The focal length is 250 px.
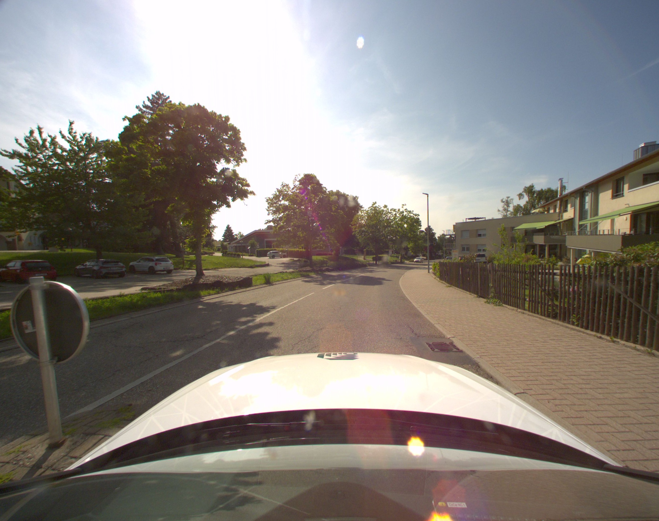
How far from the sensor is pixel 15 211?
20.3 metres

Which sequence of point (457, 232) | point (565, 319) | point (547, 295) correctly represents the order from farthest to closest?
1. point (457, 232)
2. point (547, 295)
3. point (565, 319)

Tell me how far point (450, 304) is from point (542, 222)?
41.4m

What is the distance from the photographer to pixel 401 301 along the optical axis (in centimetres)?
900

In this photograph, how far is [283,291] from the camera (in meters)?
12.2

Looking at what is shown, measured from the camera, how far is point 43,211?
19.2 meters

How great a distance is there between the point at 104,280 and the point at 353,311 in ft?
67.8

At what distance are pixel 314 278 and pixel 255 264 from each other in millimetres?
16209

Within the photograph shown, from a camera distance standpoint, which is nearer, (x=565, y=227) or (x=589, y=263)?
(x=589, y=263)

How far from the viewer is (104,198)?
2125 centimetres

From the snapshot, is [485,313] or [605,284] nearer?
[605,284]

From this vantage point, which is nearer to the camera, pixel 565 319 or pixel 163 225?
pixel 565 319

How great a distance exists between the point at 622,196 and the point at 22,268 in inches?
1726

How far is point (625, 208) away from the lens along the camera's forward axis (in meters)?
18.5

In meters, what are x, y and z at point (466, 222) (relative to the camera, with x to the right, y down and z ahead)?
(27.04, -7.39, 50.43)

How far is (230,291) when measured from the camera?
38.6ft

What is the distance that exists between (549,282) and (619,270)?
4.92 feet

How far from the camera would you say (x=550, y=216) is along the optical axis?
122ft

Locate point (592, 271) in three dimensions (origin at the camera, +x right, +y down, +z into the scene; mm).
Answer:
(4745, 216, 4532)

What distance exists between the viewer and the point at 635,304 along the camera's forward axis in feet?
12.2

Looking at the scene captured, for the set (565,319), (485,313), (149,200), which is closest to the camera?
(565,319)

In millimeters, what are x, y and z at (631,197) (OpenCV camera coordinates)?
(22833, -4694, 18924)

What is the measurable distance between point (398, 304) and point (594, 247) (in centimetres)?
1884
